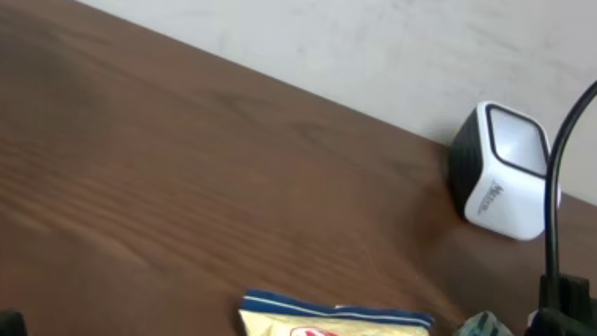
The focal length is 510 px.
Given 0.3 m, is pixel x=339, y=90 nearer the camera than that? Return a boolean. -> False
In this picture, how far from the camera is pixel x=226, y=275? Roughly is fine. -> About 0.33 m.
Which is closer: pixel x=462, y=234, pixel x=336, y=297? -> Pixel x=336, y=297.
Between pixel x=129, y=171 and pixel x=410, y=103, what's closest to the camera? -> Pixel x=129, y=171.
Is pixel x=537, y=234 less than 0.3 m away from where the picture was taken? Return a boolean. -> False
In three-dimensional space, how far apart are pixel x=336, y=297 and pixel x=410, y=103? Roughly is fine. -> About 0.33 m.
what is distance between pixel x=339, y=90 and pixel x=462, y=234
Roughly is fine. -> About 0.23 m.
